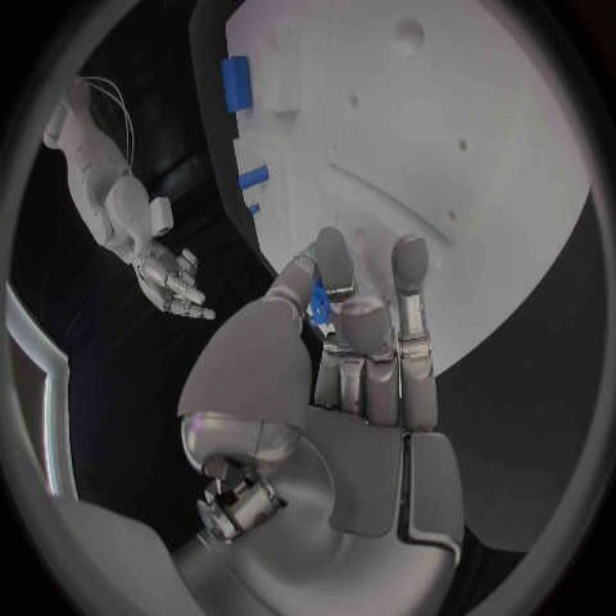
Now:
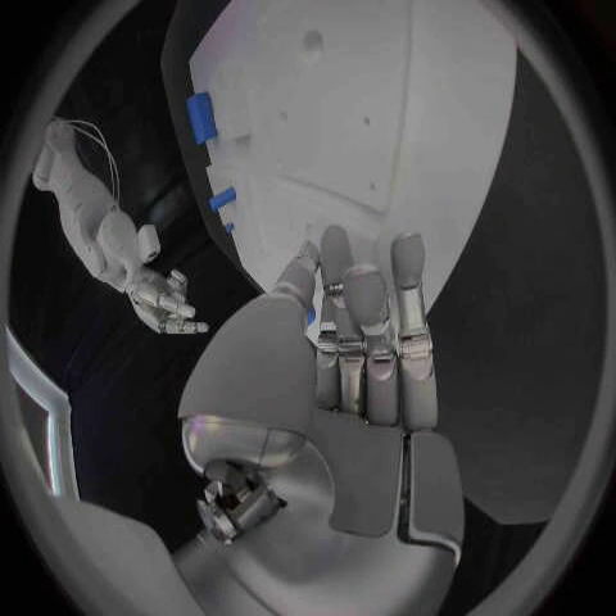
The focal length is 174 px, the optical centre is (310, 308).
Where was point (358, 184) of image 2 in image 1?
[434, 205]
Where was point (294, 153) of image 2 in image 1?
[357, 146]
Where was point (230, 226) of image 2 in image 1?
[254, 208]
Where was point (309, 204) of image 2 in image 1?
[364, 207]
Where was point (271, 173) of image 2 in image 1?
[318, 161]
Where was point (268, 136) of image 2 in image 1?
[323, 118]
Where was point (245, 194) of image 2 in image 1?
[279, 176]
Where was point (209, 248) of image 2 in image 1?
[222, 224]
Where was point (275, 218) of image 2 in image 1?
[314, 211]
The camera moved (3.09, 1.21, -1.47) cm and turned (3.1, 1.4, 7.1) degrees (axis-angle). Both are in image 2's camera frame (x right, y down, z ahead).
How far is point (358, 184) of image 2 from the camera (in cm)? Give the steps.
Match in image 1: (434, 205)
Lens distortion: too large to triangulate
Depth ≈ 9.4 cm
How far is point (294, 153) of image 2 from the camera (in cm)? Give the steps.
Match in image 1: (357, 146)
Lens distortion: too large to triangulate
Depth ≈ 11.5 cm
